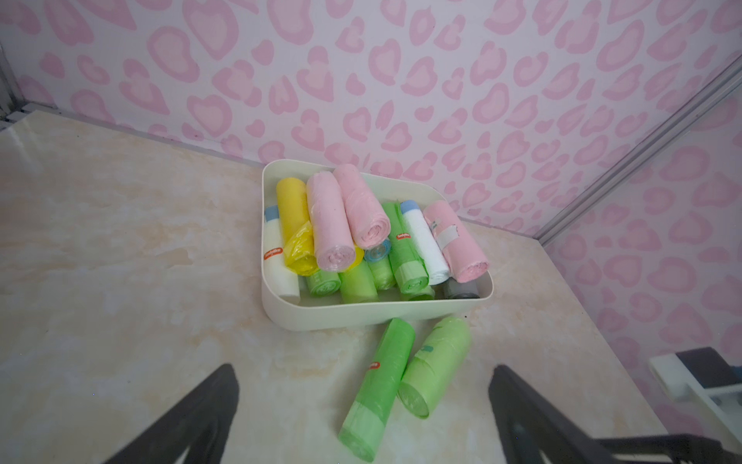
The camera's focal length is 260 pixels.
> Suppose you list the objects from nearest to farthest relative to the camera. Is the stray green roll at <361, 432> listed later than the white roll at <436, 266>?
No.
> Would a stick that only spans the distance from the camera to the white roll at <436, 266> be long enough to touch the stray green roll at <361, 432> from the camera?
Yes.
